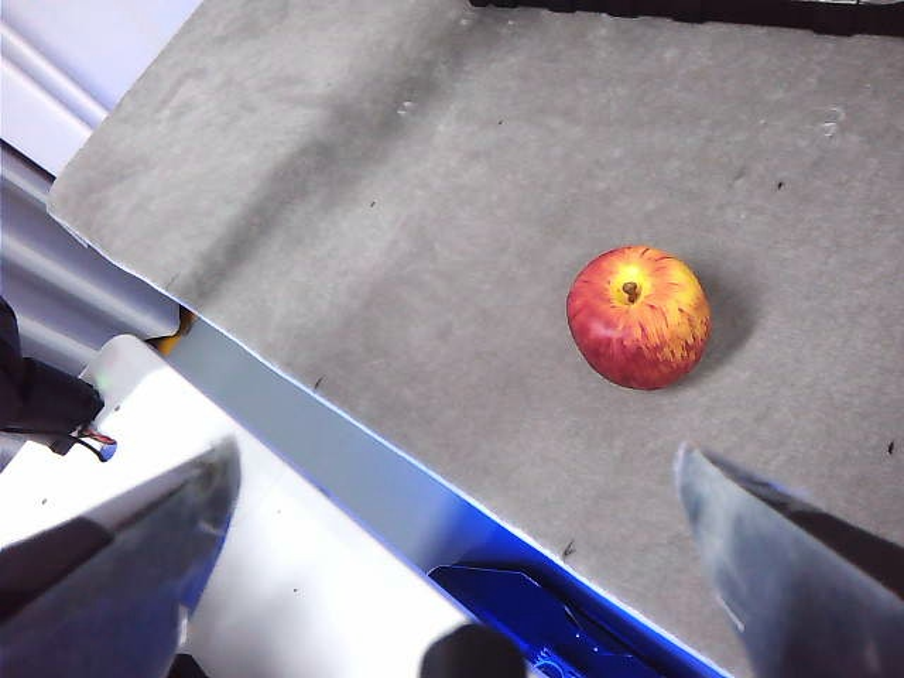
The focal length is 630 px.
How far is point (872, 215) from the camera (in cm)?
34.9
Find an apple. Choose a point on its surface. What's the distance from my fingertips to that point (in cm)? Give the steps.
Where the fingertips would meet: pixel (462, 459), depth ≈ 13.4 cm
Apple: pixel (639, 307), depth ≈ 31.3 cm
Forward = object depth − fingertip depth = 31.3 − 13.4 = 17.9 cm
Right of the fingertips ≈ 8.6 cm
Down from the fingertips ≈ -4.1 cm
Distance = √(forward² + right² + down²) = √(17.9² + 8.6² + (-4.1)²) = 20.3 cm
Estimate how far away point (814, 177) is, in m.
0.374
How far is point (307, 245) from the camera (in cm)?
53.7
